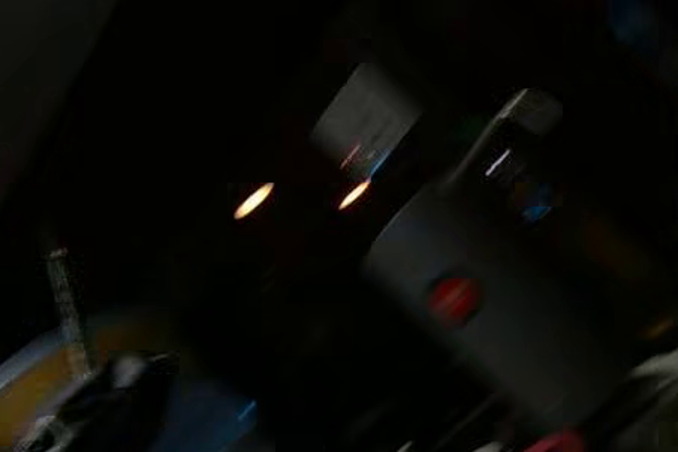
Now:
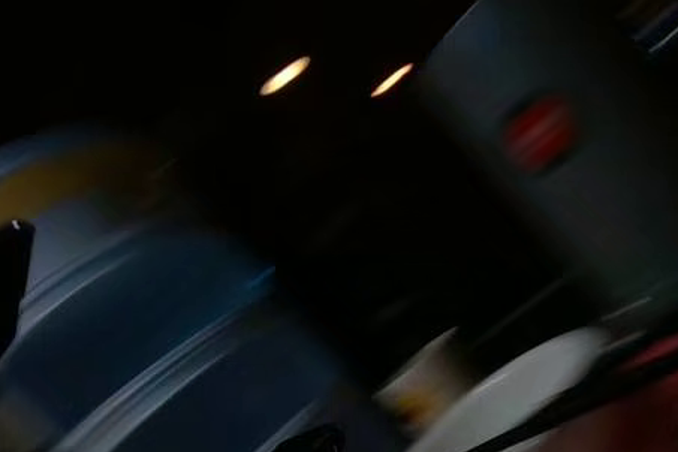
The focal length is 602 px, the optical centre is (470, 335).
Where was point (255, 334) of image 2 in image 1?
out of view
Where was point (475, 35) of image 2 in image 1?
[399, 234]
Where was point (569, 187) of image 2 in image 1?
[481, 334]
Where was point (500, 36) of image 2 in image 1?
[417, 234]
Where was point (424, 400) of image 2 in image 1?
out of view
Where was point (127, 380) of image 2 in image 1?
out of view
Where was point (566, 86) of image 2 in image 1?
[468, 264]
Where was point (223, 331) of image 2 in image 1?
out of view
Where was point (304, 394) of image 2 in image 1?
out of view
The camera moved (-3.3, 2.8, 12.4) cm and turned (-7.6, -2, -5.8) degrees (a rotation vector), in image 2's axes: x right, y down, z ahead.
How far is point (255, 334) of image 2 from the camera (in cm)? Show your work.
In image 1: out of view, so can't triangulate
Depth by eye ~ 51.8 cm
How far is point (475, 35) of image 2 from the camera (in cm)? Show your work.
In image 1: (399, 234)
Lens distortion: small
Corrected for the turn = (399, 234) rotated by (7.6, 2, 5.8) degrees = (433, 144)
Shift in y = 144 - 35 = 109 px
Pixels from centre = 144 - 335 = -191 px
Depth = (focal length * move down - pixels from centre * move ahead) / shift = (602 * 2.8 - (-191) * 12.4) / 109 = (1685.6 - (-2368.4)) / 109 = 4054 / 109 = 37.2 cm
